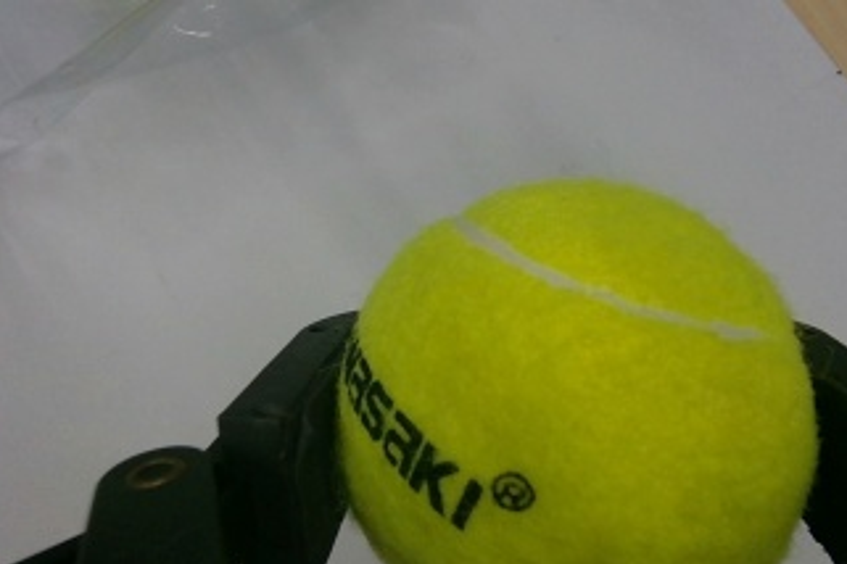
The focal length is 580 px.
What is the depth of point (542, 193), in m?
0.078
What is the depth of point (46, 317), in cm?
20.1
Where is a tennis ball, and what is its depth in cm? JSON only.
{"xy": [576, 425], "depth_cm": 6.1}
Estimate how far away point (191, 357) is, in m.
0.203
